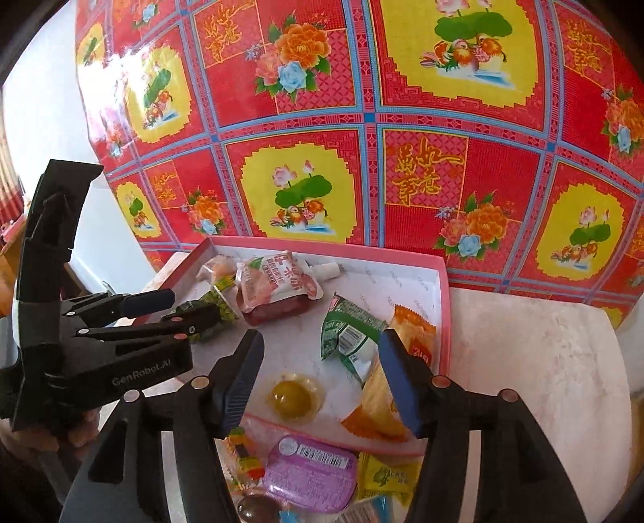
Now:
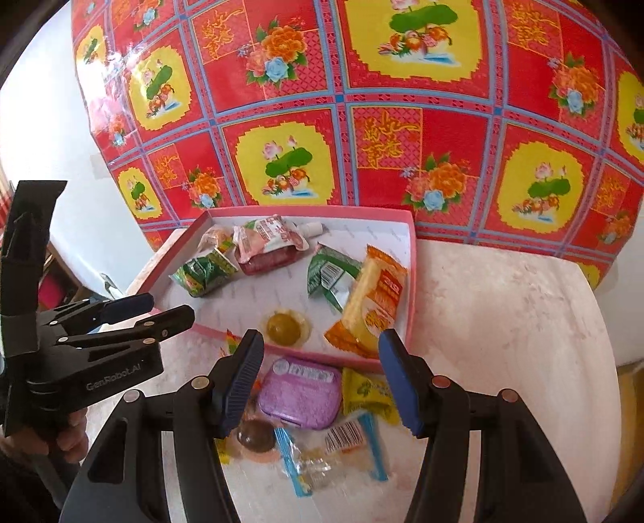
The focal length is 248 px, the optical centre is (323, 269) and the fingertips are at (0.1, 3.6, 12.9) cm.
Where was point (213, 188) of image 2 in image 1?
[216, 214]
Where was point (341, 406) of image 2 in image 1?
[354, 492]
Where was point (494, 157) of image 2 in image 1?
[541, 200]
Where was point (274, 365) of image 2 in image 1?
[280, 442]
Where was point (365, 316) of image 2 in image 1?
[390, 402]
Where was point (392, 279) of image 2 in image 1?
[422, 349]
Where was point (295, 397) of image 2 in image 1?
[303, 481]
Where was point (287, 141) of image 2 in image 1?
[302, 167]
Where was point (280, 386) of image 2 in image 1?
[287, 467]
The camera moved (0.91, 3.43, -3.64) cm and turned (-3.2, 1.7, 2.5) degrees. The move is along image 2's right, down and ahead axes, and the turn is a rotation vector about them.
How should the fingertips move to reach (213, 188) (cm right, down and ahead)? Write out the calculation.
Match in image 1: (216, 214)
Lens distortion: too large to triangulate
Depth ≈ 29.3 cm
Right of the camera ≈ -14.5 cm
Down from the camera ≈ -10.8 cm
Offset = (right, down, depth) - fingertips = (-14.5, -10.8, 29.3) - (0.1, 3.6, 12.9) = (-14.6, -14.4, 16.4) cm
Between the fingers? no
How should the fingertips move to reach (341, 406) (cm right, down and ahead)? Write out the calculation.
Match in image 1: (354, 492)
Lens distortion: too large to triangulate
Depth ≈ 14.4 cm
Right of the camera ≈ 1.2 cm
Down from the camera ≈ 8.9 cm
Offset = (right, down, depth) - fingertips = (1.2, 8.9, 14.4) - (0.1, 3.6, 12.9) = (1.1, 5.3, 1.5) cm
Between the fingers? no
